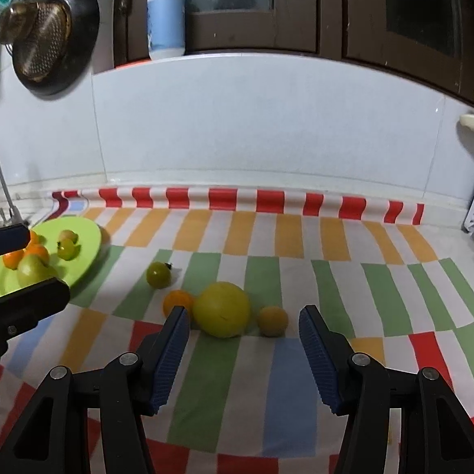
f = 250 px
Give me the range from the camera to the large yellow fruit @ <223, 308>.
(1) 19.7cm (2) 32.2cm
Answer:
1
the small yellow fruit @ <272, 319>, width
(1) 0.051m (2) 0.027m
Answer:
2
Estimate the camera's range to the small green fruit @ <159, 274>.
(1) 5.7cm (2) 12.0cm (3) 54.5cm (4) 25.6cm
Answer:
4
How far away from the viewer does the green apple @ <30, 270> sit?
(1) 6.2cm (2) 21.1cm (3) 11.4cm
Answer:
2
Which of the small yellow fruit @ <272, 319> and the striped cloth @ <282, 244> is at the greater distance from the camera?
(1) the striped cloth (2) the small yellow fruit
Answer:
1
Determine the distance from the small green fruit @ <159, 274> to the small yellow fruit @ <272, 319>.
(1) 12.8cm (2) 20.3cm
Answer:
1
